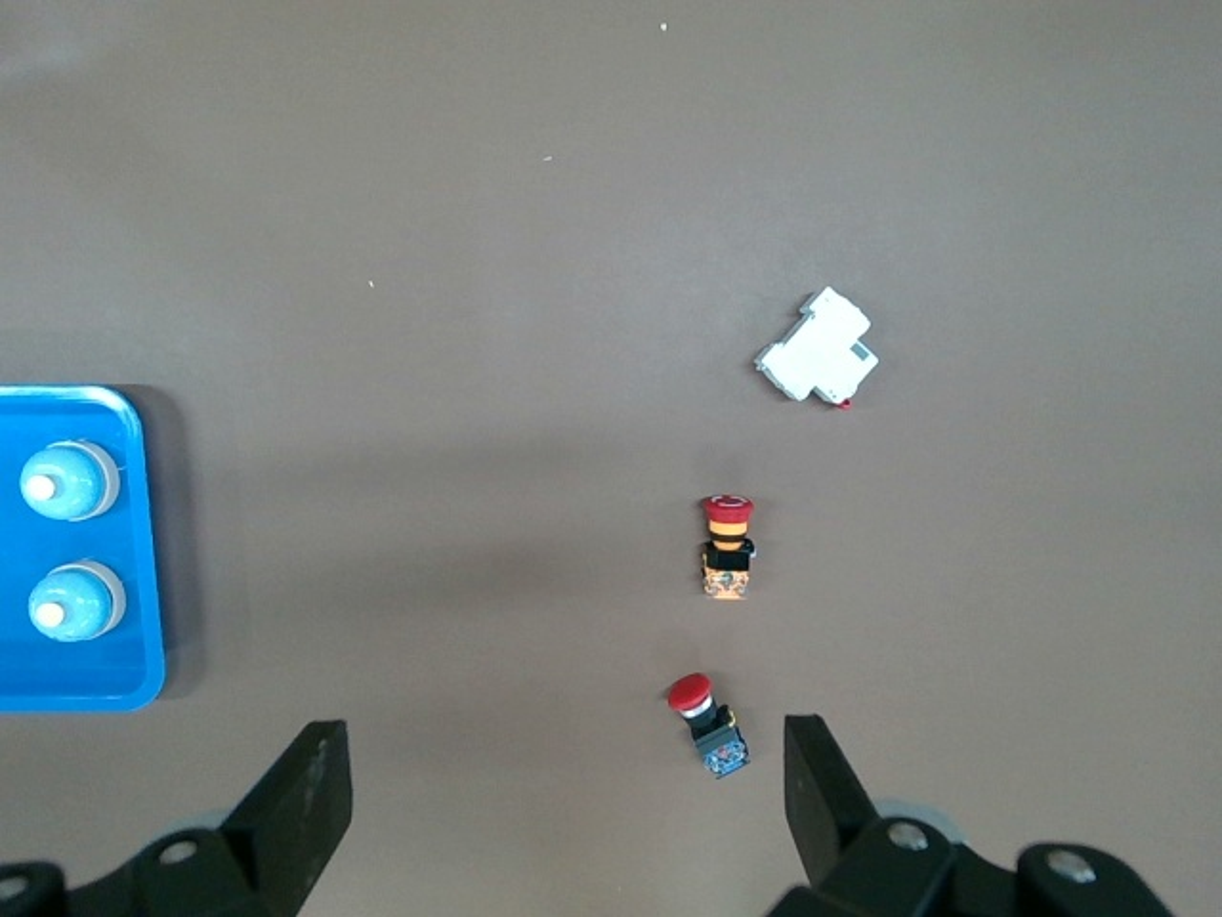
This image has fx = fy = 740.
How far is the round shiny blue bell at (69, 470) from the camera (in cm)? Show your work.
Actual size ≈ 6.1 cm
Edge pixels: (69, 442), (69, 520)
Size in pixels = 520 - 442 = 78 px
Depth = focal length * actual size / size in pixels = 740 * 6.1 / 78 = 57.9 cm
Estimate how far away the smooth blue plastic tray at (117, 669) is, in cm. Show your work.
Actual size ≈ 26.5 cm
Edge pixels: (82, 386), (82, 711)
Size in pixels = 711 - 386 = 325 px
Depth = focal length * actual size / size in pixels = 740 * 26.5 / 325 = 60.3 cm
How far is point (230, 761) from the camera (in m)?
0.634
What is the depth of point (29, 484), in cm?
55.3
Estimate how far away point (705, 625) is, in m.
0.610
